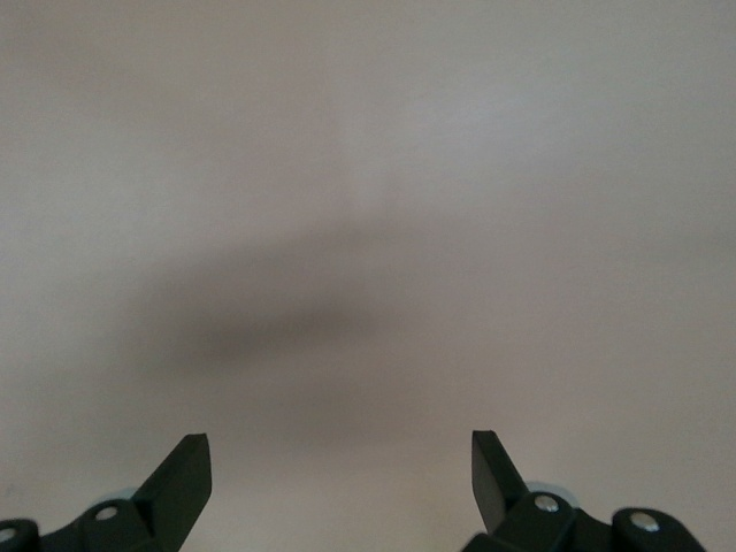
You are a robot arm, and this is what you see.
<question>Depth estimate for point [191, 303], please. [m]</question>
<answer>Its depth is about 0.569 meters.</answer>
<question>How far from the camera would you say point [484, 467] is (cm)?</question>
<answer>13.2 centimeters or so.</answer>
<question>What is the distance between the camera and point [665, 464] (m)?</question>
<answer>I'd say 0.555 meters.</answer>
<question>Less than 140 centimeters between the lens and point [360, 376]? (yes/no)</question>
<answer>Yes</answer>
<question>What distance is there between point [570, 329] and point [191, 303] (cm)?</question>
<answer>About 47.1 centimeters apart.</answer>
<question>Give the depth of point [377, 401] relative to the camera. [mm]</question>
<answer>The camera is 575 millimeters from point [377, 401].</answer>
